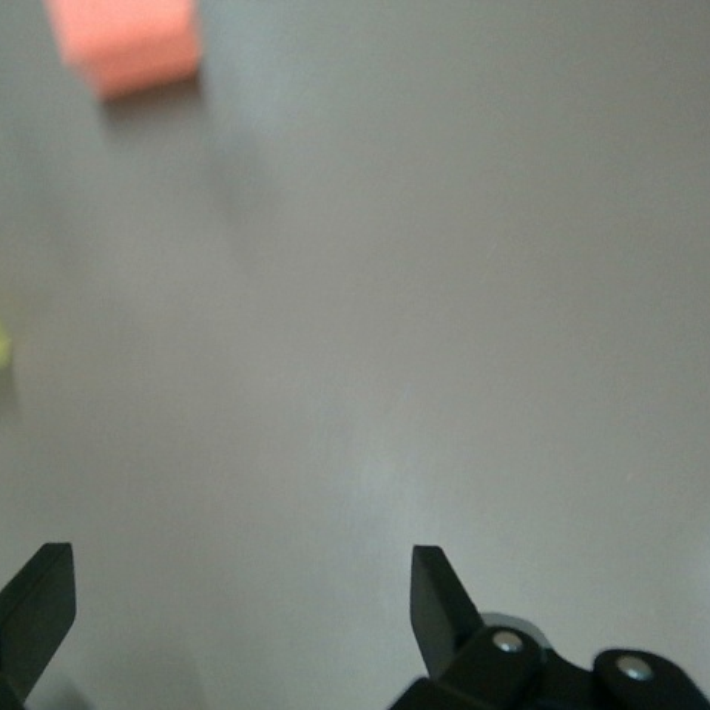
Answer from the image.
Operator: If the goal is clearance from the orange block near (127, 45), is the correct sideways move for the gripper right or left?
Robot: Right
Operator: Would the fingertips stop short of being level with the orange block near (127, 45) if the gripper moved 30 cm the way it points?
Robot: No
